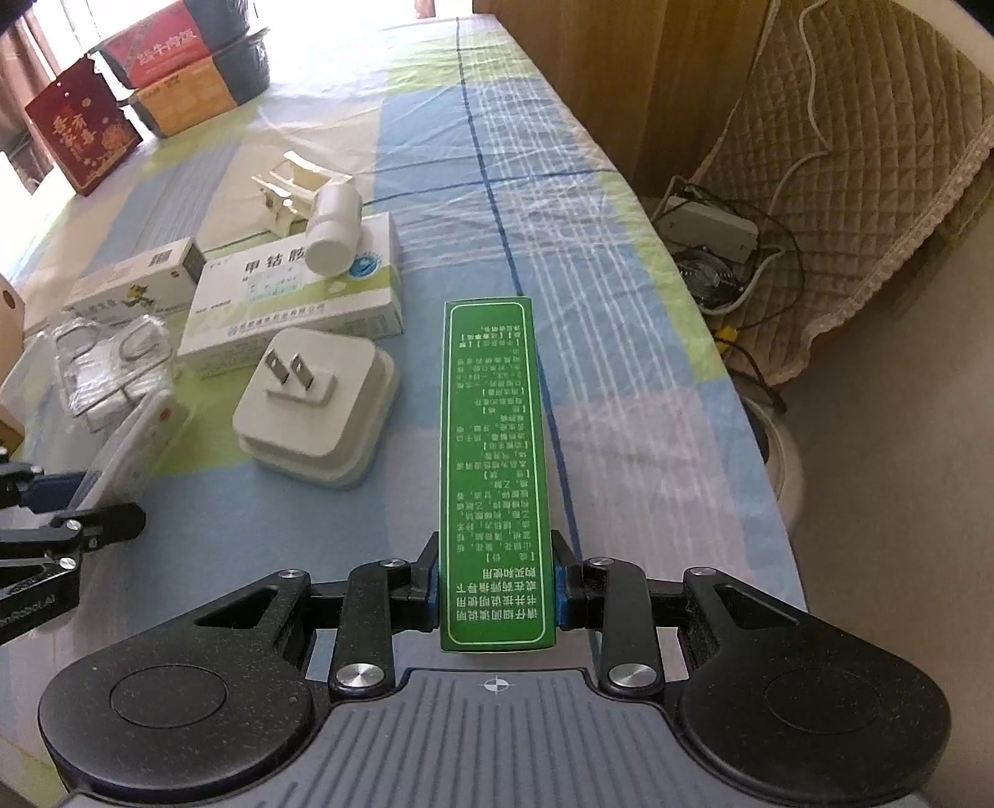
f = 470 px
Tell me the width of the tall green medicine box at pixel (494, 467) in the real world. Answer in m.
Close to 0.028m.

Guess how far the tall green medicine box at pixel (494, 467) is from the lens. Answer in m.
It's about 0.122m away.

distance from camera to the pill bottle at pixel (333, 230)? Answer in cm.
Around 19.7cm.

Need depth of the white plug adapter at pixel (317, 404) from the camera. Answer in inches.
6.9in.

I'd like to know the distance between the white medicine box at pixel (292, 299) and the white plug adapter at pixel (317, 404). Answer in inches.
Somewhere around 2.9in.

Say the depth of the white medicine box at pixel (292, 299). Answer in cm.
21.1cm from the camera.

